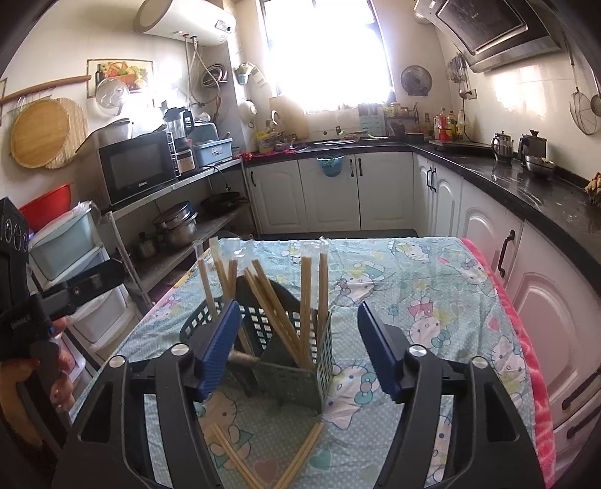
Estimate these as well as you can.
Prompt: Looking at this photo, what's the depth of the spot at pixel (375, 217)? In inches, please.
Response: Roughly 64.8 in from the viewpoint.

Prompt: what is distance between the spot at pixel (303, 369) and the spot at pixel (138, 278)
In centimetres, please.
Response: Approximately 93.1 cm.

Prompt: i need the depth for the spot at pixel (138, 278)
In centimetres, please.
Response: Maybe 81.4 cm.

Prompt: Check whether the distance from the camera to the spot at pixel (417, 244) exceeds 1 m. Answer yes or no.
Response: no

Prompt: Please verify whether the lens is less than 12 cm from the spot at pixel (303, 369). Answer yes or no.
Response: no

